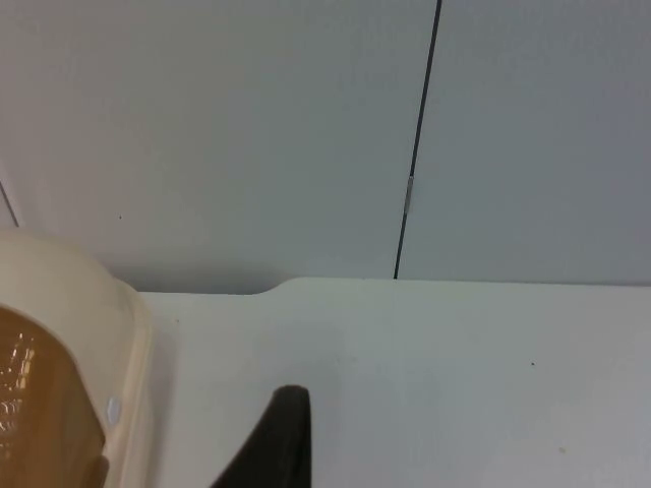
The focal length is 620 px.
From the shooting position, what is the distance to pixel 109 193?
2.027 feet

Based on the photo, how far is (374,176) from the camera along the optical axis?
1.953 ft

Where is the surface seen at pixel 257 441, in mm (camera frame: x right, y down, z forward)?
(-9, 25, 87)

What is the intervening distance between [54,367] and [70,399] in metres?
0.022

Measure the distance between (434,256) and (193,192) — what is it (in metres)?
0.266

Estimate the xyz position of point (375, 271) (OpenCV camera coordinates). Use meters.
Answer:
(0.058, 0.012, 0.700)

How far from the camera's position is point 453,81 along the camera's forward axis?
0.520 metres

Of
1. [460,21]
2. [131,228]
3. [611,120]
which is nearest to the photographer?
[460,21]

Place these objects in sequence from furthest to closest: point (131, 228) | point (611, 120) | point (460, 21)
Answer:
1. point (131, 228)
2. point (611, 120)
3. point (460, 21)

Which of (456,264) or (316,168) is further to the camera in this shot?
(456,264)

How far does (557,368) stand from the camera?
0.621 m

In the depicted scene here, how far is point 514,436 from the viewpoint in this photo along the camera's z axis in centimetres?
56.3

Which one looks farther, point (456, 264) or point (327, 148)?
point (456, 264)

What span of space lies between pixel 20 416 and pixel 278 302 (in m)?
0.354

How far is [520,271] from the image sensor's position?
69.5cm

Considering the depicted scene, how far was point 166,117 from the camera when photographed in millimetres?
550

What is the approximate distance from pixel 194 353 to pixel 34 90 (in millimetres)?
280

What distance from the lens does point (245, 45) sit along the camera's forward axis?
498 mm

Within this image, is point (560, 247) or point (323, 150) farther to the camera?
point (560, 247)

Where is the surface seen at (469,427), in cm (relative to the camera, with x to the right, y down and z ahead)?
(13.2, 15.2, 56.9)

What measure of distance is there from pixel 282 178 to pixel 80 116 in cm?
18.6

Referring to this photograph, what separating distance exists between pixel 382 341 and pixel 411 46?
0.959ft

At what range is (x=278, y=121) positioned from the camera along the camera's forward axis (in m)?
0.551
